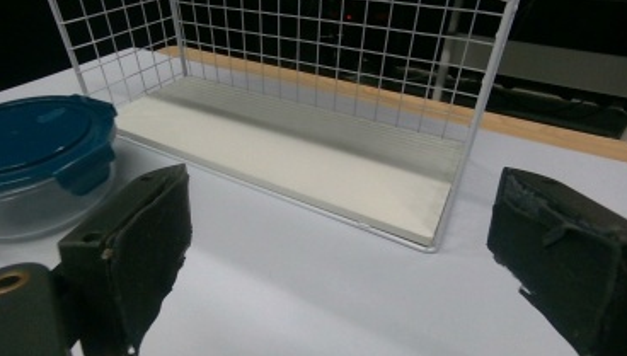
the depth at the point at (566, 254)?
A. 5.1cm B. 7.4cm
B
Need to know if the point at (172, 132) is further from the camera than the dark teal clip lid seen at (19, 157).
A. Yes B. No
A
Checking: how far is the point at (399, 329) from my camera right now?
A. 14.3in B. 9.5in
B
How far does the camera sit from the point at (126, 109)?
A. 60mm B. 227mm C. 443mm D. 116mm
C
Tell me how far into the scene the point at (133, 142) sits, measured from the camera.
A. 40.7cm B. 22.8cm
A
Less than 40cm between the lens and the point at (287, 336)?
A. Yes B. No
A
